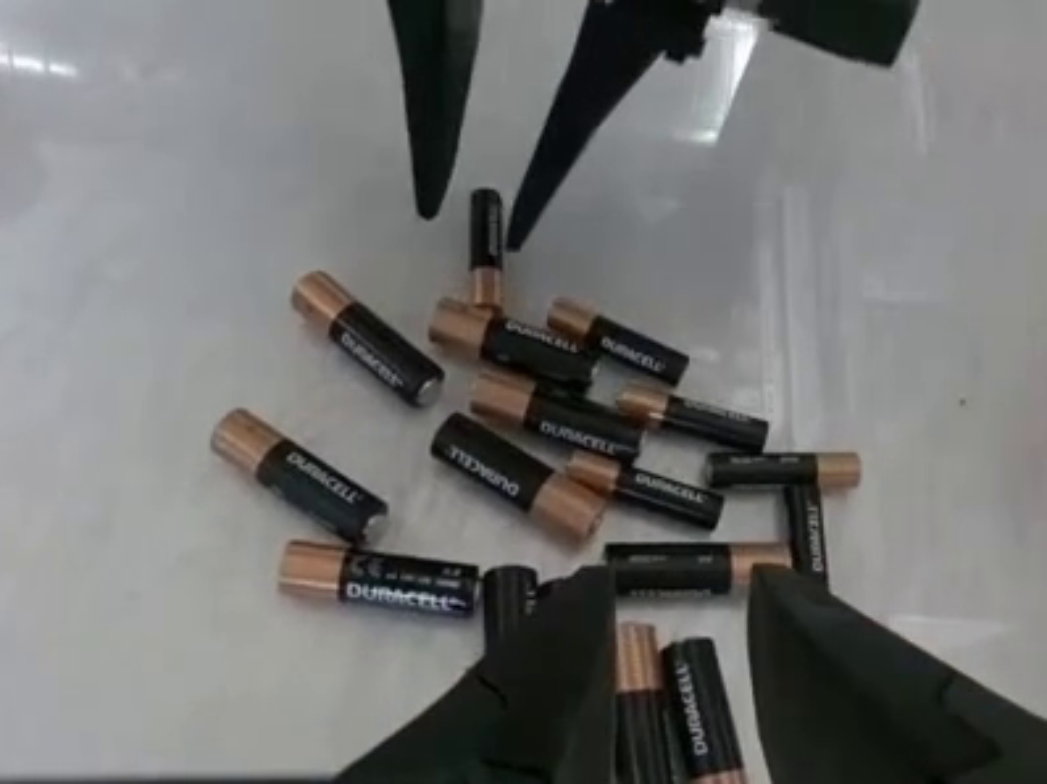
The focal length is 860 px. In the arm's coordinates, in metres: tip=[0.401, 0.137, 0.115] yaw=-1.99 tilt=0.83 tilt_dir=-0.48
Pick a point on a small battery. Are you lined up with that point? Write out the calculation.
Small battery: pixel (409, 582)
Spot straight below the gripper: (611, 750)
Gap right in the image ≈ -0.051 m
Gap up in the image ≈ 0.036 m
Image right, in the arm's axes = (cos(yaw), sin(yaw)) = (cos(-1.99), sin(-1.99)) = (-0.407, -0.913)
Image up, in the arm's axes = (-sin(yaw), cos(yaw)) = (0.913, -0.407)
Move = gap right * image right + gap up * image up = -0.051 * (-0.407, -0.913) + 0.036 * (0.913, -0.407) = (0.054, 0.032) m
Target = tip + move = (0.401, 0.137) + (0.054, 0.032) = (0.455, 0.169) m
Distance to move = sqrt(0.054^2 + 0.032^2) = 0.063 m
Lined up (within 0.02 m)? 0.063 >= 0.02, so no
